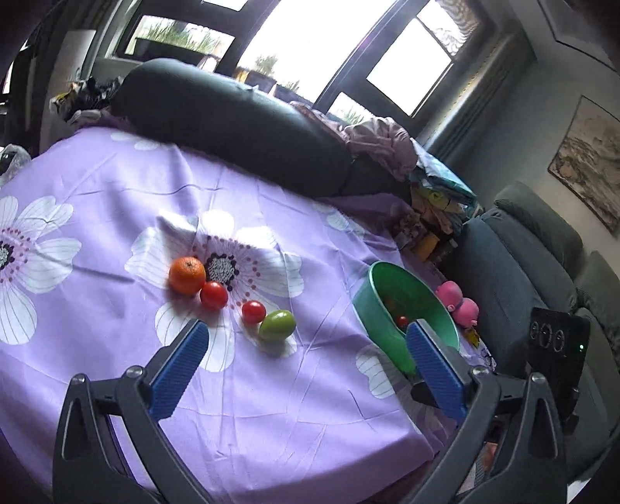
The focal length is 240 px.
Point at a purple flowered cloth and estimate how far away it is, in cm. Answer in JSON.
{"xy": [313, 417], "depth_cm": 18.8}
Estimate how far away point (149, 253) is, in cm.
21.2
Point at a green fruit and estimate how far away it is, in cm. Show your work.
Position in the image: (278, 324)
Edge pixels: (260, 325), (296, 325)
Span in pixels = 296 - 260 = 36 px
True span ~ 3.9 cm
Distance = focal length * true span / span in pixels = 240 * 3.9 / 36 = 26.0 cm
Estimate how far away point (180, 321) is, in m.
0.206
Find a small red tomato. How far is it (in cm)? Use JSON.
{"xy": [214, 296], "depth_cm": 23.3}
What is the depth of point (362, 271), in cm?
47.5
